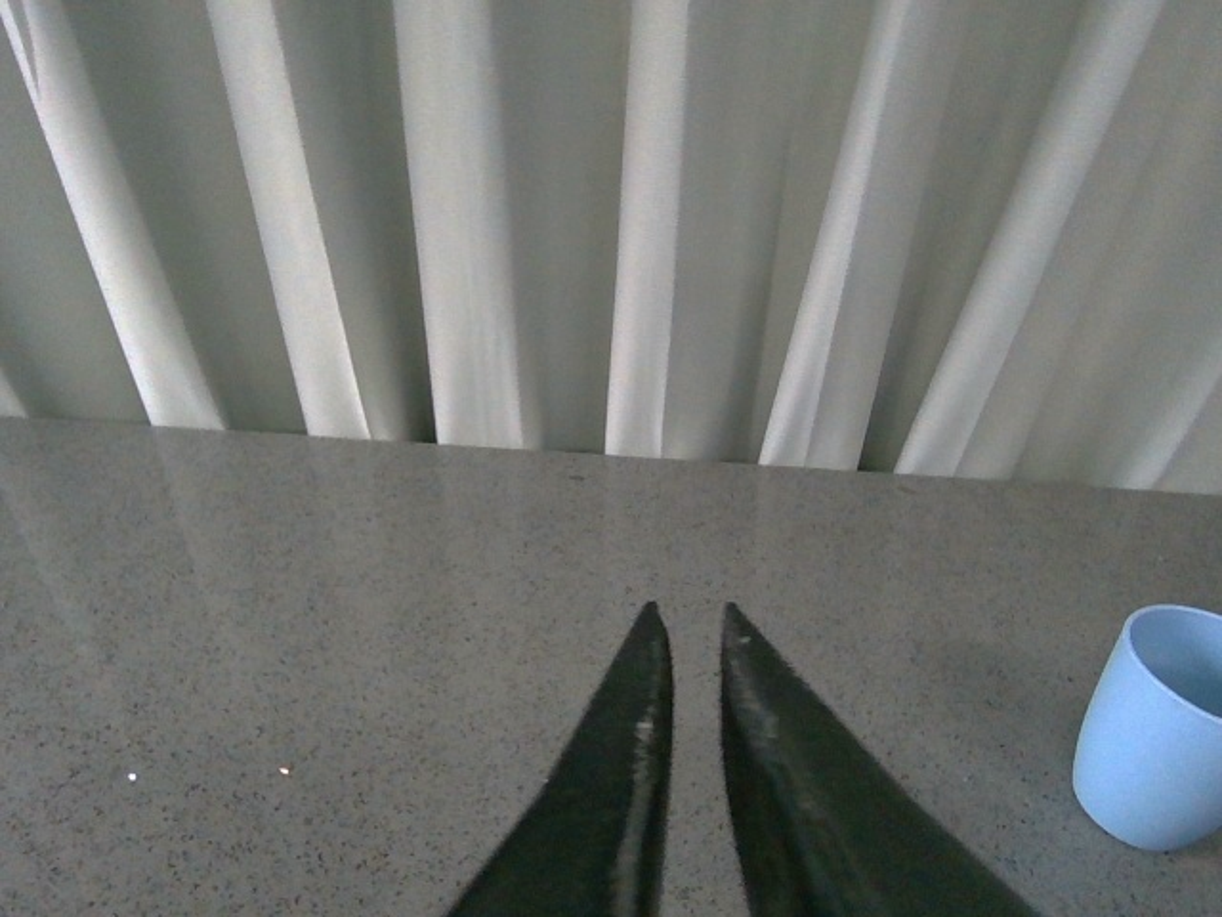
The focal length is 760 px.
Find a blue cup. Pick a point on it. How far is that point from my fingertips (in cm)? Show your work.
Where the fingertips would meet: at (676, 630), depth ≈ 10.2 cm
Blue cup: at (1154, 728), depth ≈ 33.1 cm
Ahead = object depth − fingertip depth = 33.1 − 10.2 = 22.9 cm
Right of the fingertips ≈ 23.0 cm
Down from the fingertips ≈ 9.2 cm
Distance = √(ahead² + right² + down²) = √(22.9² + 23.0² + 9.2²) = 33.7 cm
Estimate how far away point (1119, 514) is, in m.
0.615
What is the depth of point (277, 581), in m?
0.521
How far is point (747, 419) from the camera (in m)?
0.679
